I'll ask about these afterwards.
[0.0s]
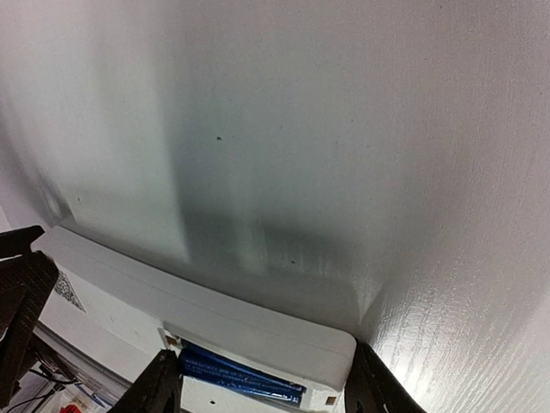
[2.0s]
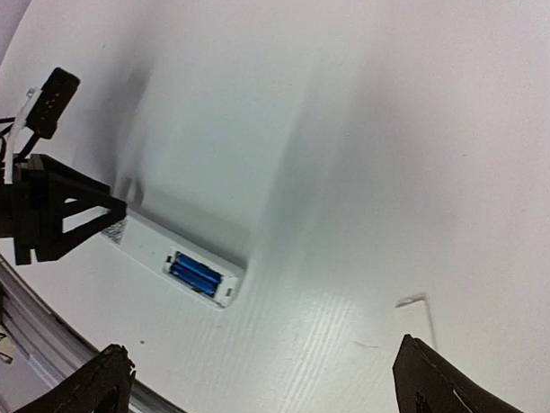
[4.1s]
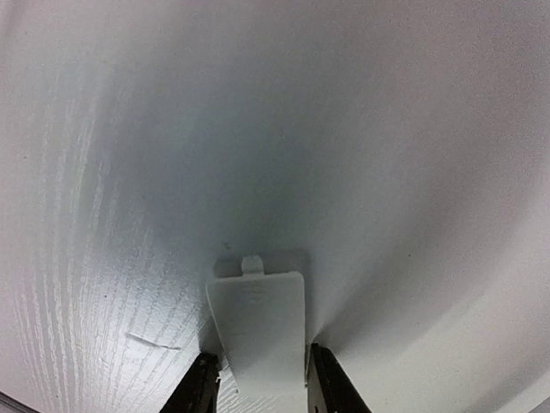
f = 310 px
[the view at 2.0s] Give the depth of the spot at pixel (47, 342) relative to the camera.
29.5 centimetres
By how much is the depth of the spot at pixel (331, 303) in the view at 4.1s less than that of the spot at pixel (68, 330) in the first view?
15.2 centimetres
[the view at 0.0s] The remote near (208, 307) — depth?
9.1 centimetres
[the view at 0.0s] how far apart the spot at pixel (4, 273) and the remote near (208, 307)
8.7 centimetres
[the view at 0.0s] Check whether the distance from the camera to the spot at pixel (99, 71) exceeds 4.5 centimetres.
Yes
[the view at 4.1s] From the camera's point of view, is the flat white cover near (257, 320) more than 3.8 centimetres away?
Yes
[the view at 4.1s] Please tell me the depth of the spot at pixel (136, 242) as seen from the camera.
6.7 centimetres
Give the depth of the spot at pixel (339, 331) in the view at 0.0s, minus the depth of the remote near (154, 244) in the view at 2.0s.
-15.6 centimetres
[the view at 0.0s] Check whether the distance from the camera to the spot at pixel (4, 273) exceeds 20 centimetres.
No
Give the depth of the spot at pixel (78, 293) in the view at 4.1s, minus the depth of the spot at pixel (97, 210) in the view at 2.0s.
-21.2 centimetres
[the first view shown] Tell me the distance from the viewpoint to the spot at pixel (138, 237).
10.3 centimetres
